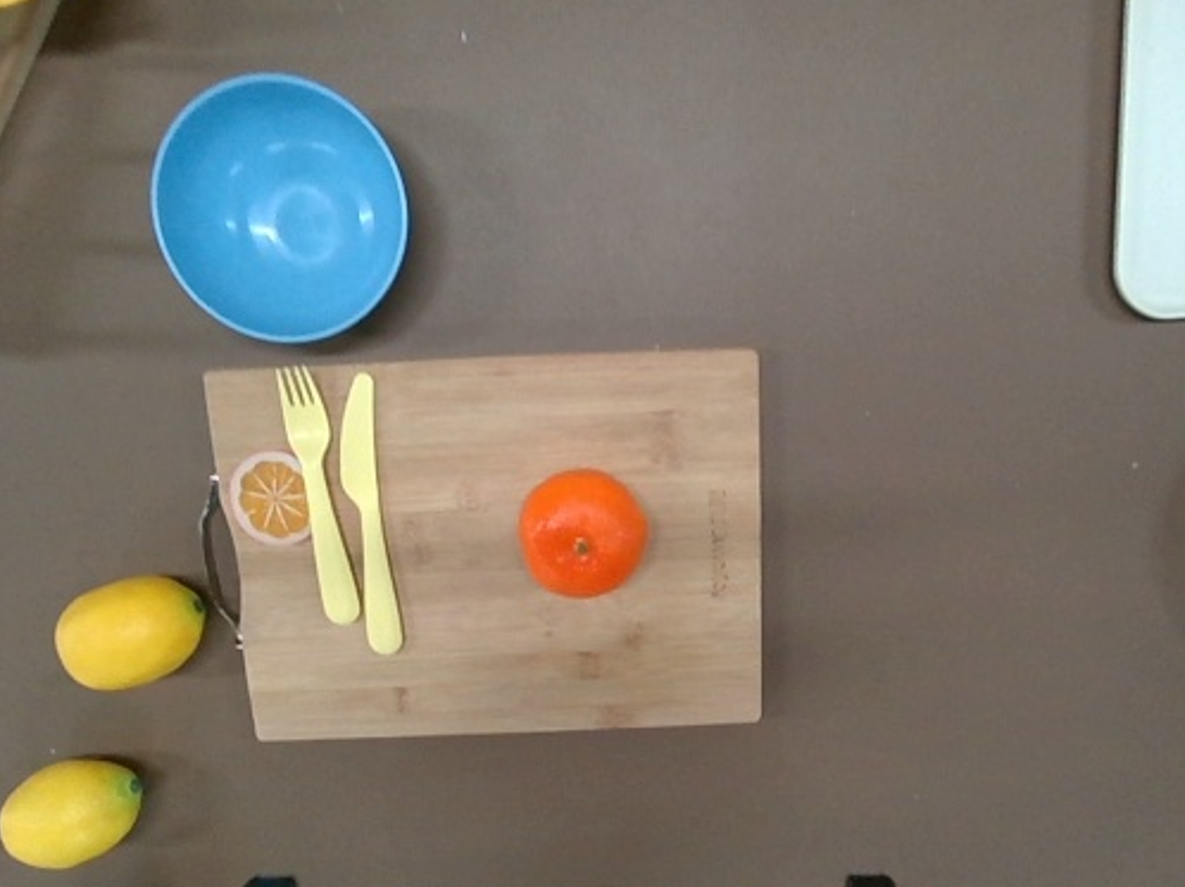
How far should the jaws open to grab the orange at (586, 526)? Give it in mm.
Approx. 73 mm

Please report the distance between the lens and the orange at (586, 526). Give it in mm.
Approx. 511 mm

